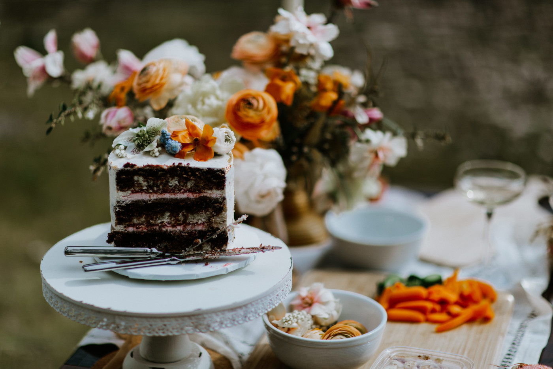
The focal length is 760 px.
Input: Let's figure out how wide the sliced layer cake is.
Output: 139 mm
Input: How much jaw opening does the coupe glass require?
Output: 106 mm
Input: What is the longest dimension of the white ceramic cake stand?
Output: 253 mm
Input: Estimate the distance from the camera to the white ceramic cake stand.
Output: 784 mm
Input: What's the camera's distance to the white ceramic bowl at (377,237)?
Output: 1292 mm
Input: How long is the white ceramic bowl at (377,237) in actual size?
Output: 149 mm
Input: Report the depth value at the sliced layer cake.
Output: 852 mm
Input: The coupe glass — how long is it?
Output: 171 mm
